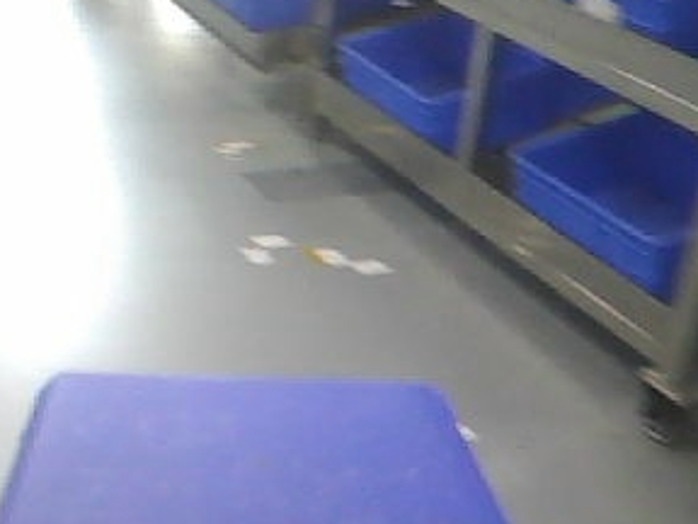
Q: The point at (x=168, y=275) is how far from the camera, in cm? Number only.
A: 226.1
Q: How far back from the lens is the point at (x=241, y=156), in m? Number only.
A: 2.820
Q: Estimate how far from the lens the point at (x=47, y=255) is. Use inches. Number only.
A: 88.9
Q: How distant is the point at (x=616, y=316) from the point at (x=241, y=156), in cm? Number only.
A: 105.3
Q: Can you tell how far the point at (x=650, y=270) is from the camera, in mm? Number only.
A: 2086
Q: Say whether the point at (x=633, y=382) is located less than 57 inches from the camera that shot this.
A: no
